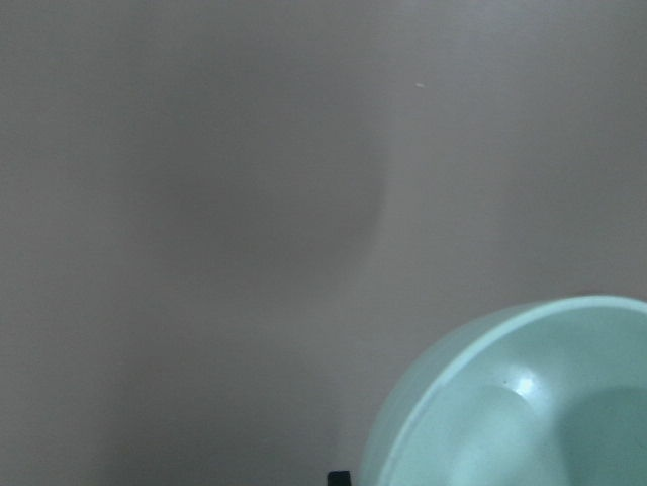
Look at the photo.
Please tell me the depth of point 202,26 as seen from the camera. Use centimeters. 24.9 cm
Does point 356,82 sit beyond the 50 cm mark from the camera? no
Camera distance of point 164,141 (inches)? 9.9 in
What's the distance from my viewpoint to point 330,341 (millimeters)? 287 mm
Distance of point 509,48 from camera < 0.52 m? yes
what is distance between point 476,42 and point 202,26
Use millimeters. 159 mm
